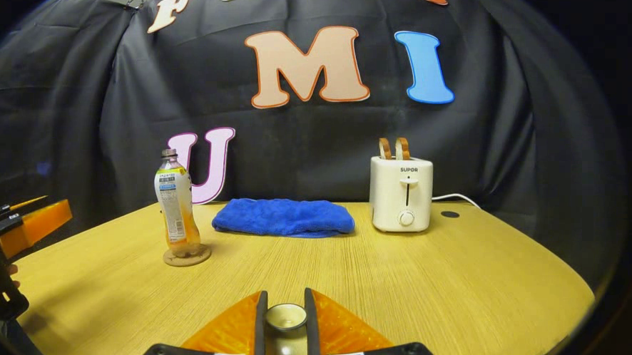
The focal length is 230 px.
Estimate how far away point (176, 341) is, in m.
0.178
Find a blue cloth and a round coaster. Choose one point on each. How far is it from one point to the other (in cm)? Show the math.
Blue cloth: pixel (280, 217), depth: about 53.8 cm
Round coaster: pixel (179, 261), depth: about 36.4 cm
Gap in the image plane: about 19.7 cm
Depth gap = 53.8 - 36.4 = 17.4 cm
Distance = sqrt(gap in the image plane^2 + depth gap^2) = sqrt(19.7^2 + 17.4^2) = 26.3 cm
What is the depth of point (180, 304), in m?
0.249
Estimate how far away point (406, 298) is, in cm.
24.3
